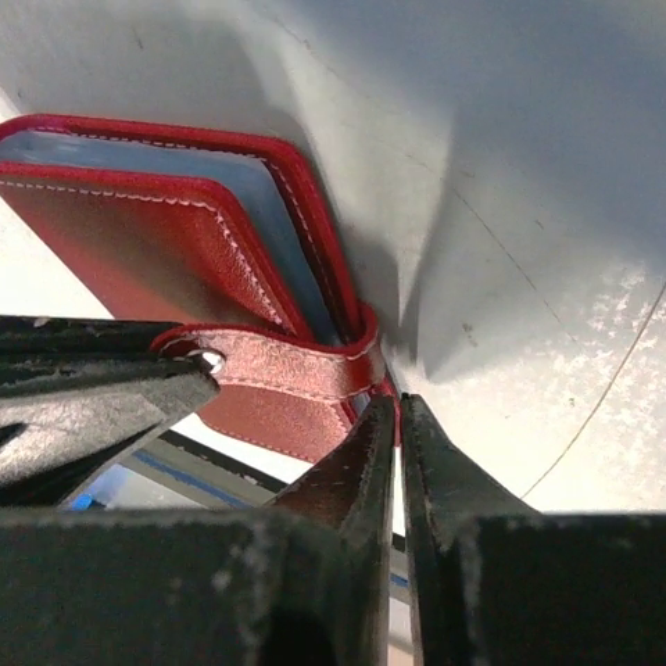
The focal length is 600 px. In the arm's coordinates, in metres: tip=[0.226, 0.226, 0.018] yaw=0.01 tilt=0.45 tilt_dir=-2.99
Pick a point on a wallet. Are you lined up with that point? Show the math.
Wallet: pixel (179, 214)
Going straight down, the gripper lands at: (409, 382)
Offset right in the picture ≈ -0.035 m
Offset up in the picture ≈ 0.059 m
Picture right, in the arm's axes = (cos(yaw), sin(yaw)) = (cos(0.01), sin(0.01)) = (1.000, 0.010)
Picture up, in the arm's axes = (-sin(yaw), cos(yaw)) = (-0.010, 1.000)
Move = offset right · picture right + offset up · picture up = -0.035 · (1.000, 0.010) + 0.059 · (-0.010, 1.000) = (-0.036, 0.059) m
New position = tip + move = (0.226, 0.226) + (-0.036, 0.059) = (0.190, 0.285) m
Distance to move = √((-0.036)² + 0.059²) = 0.069 m
Lined up (within 0.02 m)? 0.069 ≥ 0.02, so no
